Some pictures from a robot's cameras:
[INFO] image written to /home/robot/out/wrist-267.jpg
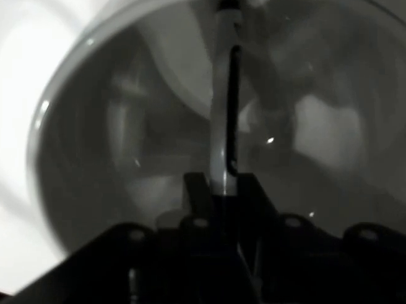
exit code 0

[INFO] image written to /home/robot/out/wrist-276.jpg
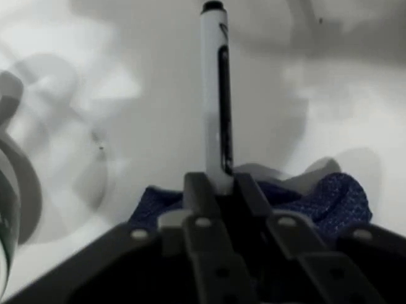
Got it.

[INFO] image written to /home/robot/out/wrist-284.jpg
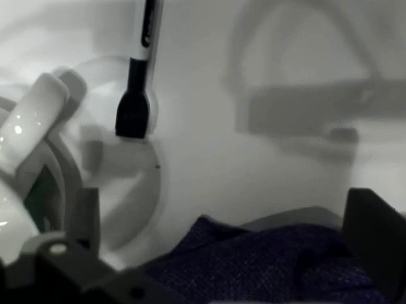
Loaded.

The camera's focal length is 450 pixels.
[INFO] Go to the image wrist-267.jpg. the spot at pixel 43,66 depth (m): 0.195
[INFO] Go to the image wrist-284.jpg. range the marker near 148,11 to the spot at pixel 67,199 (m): 0.127
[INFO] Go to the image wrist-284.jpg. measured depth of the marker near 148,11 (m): 0.238
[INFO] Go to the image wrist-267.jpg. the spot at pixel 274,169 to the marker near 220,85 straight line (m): 0.071
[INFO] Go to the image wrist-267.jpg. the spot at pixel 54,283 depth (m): 0.097
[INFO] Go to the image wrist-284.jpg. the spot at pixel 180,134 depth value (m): 0.271
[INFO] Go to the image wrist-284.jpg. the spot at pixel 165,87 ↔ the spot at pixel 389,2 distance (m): 0.124
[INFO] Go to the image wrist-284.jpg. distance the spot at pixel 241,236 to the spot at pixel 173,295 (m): 0.203
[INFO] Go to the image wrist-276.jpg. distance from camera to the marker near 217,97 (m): 0.163
